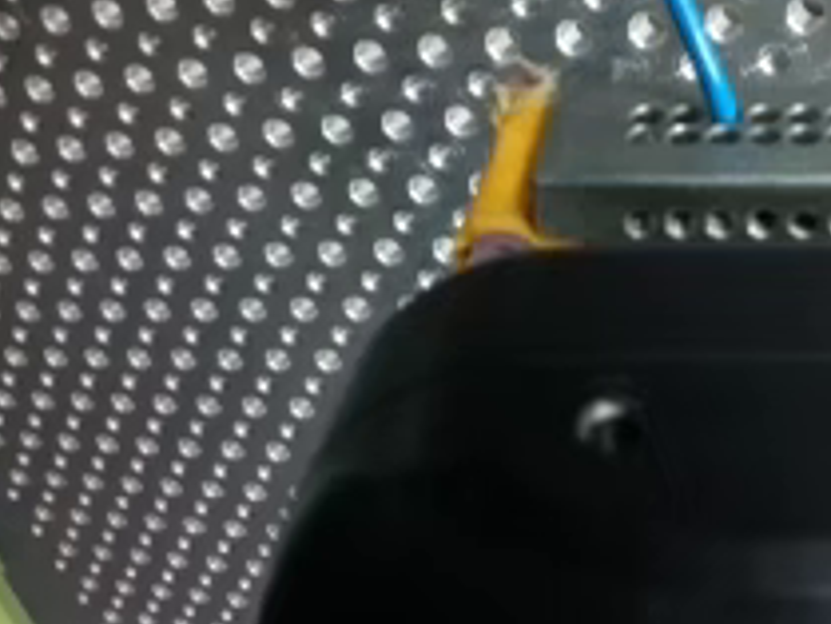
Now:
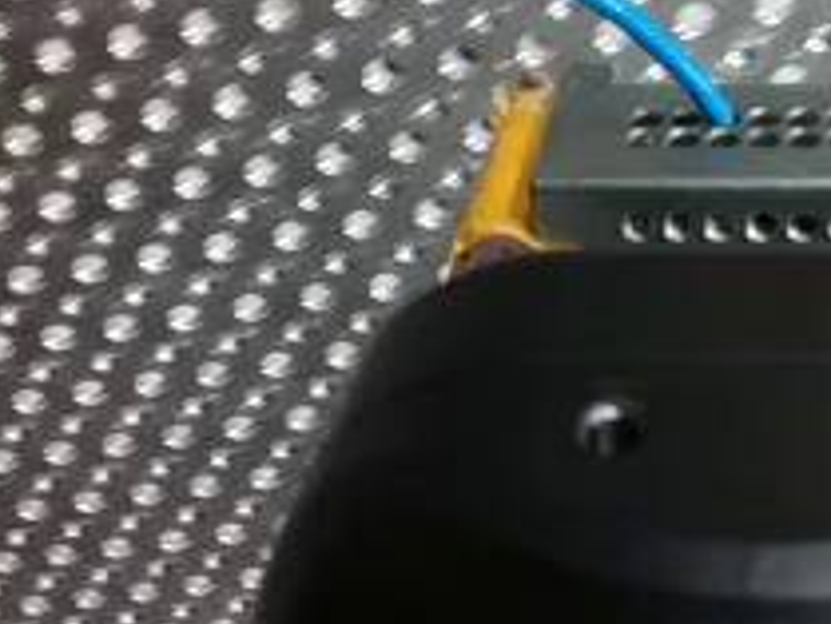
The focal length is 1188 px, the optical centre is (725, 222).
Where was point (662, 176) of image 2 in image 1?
moved
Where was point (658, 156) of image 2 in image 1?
moved
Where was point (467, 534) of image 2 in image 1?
on the gripper
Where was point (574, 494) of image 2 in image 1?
on the gripper
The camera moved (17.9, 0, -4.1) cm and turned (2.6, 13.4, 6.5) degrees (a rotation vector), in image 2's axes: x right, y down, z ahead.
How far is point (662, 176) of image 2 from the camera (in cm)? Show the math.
Same point in image 1: it moved, so can't triangulate
Depth by eye: about 12.2 cm
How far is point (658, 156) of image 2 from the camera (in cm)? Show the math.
Same point in image 1: it moved, so can't triangulate
Depth by eye: about 12.5 cm
